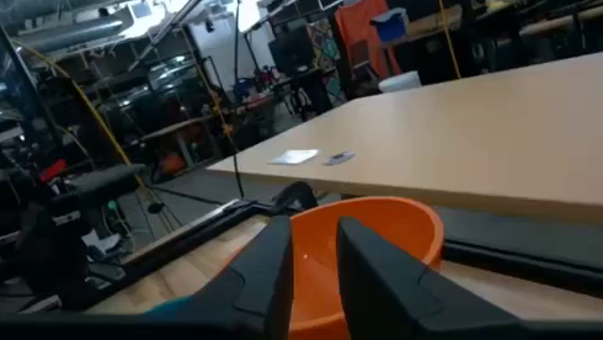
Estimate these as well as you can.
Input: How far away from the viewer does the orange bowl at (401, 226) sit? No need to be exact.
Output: 0.4 meters
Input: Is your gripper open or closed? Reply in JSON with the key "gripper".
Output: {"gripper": "open"}
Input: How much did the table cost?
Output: I can't tell the table's price from a photo.
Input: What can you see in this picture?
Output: Two dark gripper fingers reach over a rounded orange container beside a light wooden table, with a cluttered workshop-like room behind.
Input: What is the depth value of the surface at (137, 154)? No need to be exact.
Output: 4.3 meters
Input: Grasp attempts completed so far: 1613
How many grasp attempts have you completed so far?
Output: I have completed 1613 grasp attempts so far.
